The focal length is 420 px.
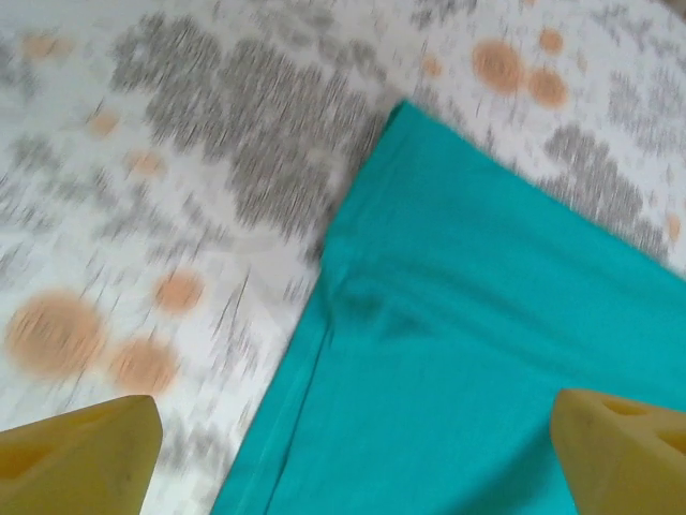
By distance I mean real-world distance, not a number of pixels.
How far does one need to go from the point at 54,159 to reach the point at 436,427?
240 mm

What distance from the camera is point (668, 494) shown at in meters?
0.062

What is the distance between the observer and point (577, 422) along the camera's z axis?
0.084 meters

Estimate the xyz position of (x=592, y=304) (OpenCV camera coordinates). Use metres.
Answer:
(0.162, 0.030, 0.273)

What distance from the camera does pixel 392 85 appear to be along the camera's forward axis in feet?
0.848

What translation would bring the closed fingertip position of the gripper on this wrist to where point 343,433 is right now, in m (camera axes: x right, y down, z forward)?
(-0.003, 0.057, 0.123)

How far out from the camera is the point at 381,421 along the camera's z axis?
8.78 inches

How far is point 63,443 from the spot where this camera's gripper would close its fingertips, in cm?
5.5

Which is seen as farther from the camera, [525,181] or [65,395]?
[525,181]

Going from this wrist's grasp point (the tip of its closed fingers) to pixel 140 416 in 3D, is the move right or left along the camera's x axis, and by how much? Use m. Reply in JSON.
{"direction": "left", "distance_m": 0.045}

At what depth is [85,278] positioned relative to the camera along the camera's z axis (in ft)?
0.643

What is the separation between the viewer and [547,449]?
0.809 feet

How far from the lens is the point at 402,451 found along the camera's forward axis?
0.224m

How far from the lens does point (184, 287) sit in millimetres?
208

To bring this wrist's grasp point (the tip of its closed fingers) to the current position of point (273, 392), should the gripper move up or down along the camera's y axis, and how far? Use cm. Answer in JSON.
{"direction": "down", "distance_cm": 3.4}

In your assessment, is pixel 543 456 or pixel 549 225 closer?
pixel 543 456

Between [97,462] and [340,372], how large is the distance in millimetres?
154

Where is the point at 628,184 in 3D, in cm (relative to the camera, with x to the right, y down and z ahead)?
(20.7, -5.4, 30.3)

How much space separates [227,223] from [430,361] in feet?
0.436

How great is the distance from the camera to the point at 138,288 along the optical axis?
202mm

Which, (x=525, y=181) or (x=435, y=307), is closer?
(x=435, y=307)

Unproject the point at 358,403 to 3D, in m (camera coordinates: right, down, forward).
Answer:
(0.006, 0.077, 0.221)

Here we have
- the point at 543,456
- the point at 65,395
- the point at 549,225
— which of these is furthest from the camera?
the point at 549,225

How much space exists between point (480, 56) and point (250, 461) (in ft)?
0.935

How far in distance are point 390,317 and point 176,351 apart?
0.367ft

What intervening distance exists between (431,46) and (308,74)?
0.088 metres

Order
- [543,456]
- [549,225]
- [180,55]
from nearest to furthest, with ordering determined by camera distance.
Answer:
[180,55] → [543,456] → [549,225]
